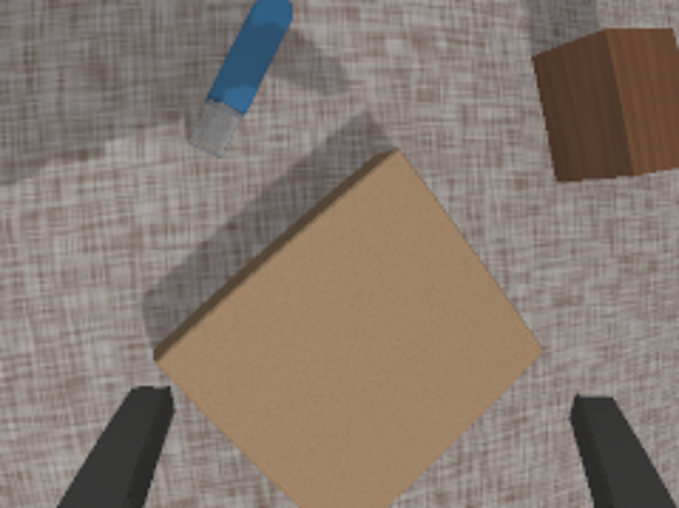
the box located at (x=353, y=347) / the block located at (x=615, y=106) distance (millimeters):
120
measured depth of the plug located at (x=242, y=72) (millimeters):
197
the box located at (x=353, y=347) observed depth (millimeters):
199
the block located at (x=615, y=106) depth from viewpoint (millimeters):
204
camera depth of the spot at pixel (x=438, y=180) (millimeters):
231
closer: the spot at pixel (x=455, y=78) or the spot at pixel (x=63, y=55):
spot at pixel (x=63, y=55)
